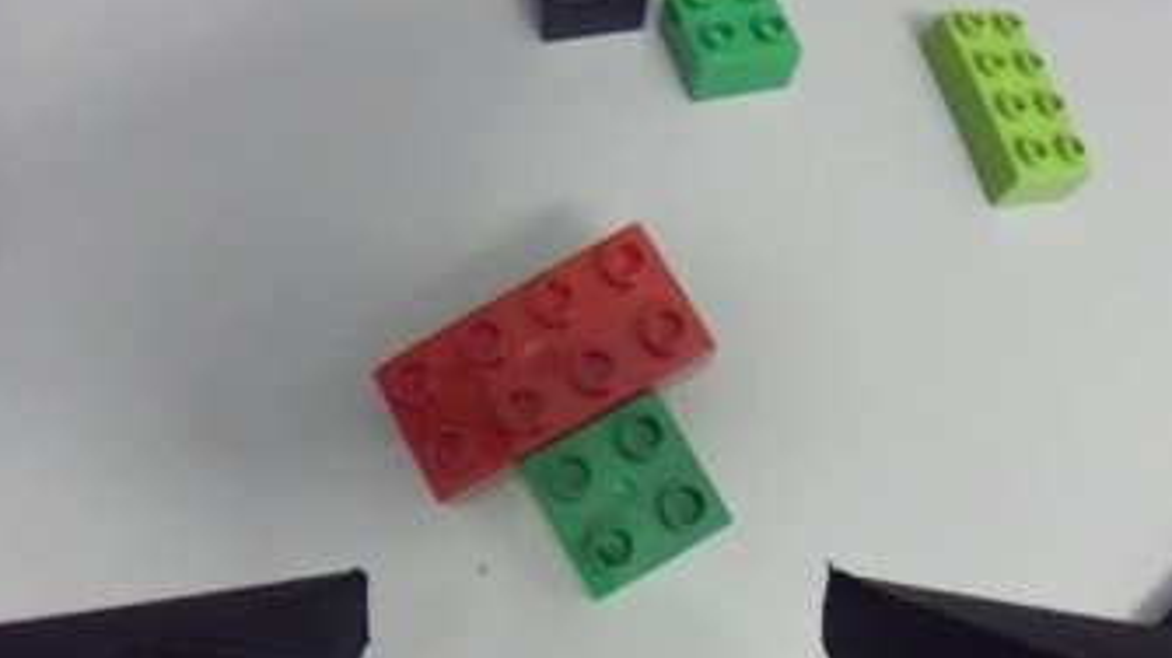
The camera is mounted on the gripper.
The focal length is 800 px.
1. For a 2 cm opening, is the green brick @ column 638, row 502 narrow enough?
no
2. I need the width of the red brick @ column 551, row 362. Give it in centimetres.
Roughly 3.0 cm.
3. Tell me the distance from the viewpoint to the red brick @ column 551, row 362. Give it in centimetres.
That's 15.8 cm.
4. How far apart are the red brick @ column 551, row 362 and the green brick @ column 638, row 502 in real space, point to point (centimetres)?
Just about 3.3 cm.
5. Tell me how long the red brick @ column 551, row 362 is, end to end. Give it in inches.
I'd say 2.5 in.
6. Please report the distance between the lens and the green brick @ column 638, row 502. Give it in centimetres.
15.5 cm from the camera.
